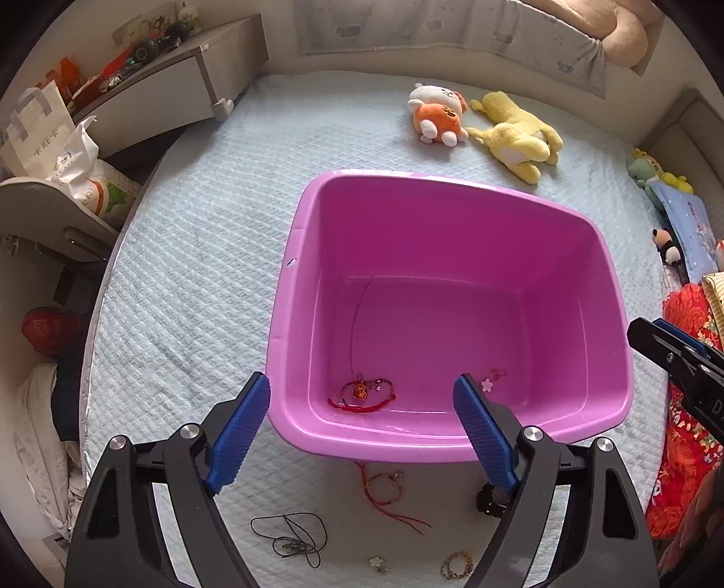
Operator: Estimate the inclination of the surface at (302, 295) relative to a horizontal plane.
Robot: 82°
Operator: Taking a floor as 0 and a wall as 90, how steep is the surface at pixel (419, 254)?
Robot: 87°
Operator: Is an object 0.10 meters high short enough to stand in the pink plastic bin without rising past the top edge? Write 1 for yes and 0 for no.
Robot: 1
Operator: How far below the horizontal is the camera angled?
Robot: 68°
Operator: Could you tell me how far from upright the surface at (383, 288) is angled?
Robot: 88°
